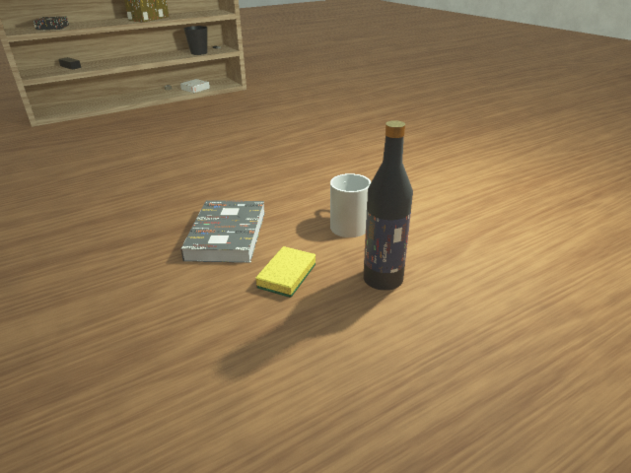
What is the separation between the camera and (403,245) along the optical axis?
0.822 metres

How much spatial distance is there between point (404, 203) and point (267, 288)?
0.290m

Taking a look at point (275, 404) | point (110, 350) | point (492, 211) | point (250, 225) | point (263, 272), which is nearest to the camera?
point (275, 404)

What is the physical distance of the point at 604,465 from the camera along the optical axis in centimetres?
57.7

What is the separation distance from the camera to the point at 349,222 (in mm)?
991

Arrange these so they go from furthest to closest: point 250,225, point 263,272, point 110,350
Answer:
point 250,225
point 263,272
point 110,350

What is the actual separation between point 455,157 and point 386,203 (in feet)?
2.241

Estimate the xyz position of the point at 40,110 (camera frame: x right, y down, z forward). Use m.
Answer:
(-0.999, -0.457, 1.716)

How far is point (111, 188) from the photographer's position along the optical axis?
4.013 ft

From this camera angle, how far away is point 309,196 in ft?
3.843

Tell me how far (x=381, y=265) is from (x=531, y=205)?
503 millimetres

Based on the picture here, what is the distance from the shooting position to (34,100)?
173.4 cm

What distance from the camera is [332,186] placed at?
97.3cm

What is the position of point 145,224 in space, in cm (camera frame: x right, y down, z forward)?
(-38.6, -2.8, 107.2)

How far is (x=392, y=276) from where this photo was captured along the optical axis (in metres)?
0.847

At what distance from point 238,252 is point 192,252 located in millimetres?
91

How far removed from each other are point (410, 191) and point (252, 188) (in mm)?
542

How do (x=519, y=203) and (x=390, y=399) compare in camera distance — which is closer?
(x=390, y=399)

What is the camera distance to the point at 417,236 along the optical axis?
3.316ft

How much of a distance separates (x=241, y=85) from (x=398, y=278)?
1.391 m

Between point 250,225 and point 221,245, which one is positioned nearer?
point 221,245

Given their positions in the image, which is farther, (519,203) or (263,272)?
(519,203)

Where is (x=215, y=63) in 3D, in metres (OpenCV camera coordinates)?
(-0.428, -0.740, 2.018)
